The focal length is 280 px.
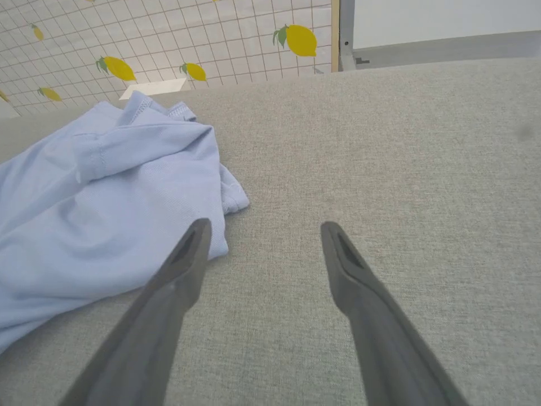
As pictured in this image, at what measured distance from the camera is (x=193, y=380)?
165 millimetres

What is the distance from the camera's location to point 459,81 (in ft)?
0.997

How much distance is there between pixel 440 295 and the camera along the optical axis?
172 mm

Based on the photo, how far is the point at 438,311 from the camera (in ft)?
0.547

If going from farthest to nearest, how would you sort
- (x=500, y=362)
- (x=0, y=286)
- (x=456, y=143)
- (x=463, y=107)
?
1. (x=463, y=107)
2. (x=456, y=143)
3. (x=0, y=286)
4. (x=500, y=362)

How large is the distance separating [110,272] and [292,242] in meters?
0.126

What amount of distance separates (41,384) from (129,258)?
0.108 m

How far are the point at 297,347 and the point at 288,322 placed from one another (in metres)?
0.015

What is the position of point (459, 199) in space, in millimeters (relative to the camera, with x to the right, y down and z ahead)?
(138, -2, 209)

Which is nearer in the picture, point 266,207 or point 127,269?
point 127,269

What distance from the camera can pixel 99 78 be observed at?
905 millimetres

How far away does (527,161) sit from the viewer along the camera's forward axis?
223mm

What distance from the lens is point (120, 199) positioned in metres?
0.200

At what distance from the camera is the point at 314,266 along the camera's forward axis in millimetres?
193

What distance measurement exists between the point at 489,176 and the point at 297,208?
0.489 feet

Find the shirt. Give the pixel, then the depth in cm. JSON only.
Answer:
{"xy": [64, 225], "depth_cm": 18.8}

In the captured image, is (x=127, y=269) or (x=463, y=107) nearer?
(x=127, y=269)

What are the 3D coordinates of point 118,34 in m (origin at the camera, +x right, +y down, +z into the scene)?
(-0.450, -0.499, 0.786)
